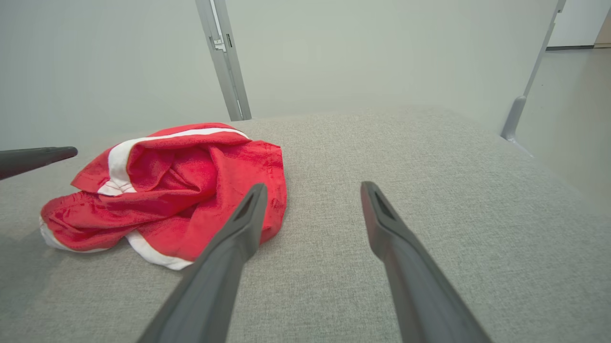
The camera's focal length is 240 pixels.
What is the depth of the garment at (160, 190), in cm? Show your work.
Real span ≈ 12.3 cm
Opposite edges: (144, 137), (184, 267)
Span in pixels = √((184 − 144)² + (267 − 137)²) = 136 px
Depth = focal length × real span / span in pixels = 240 × 12.3 / 136 = 21.7 cm
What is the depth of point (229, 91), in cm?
76.0
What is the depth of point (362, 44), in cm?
70.0
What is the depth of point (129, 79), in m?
0.714
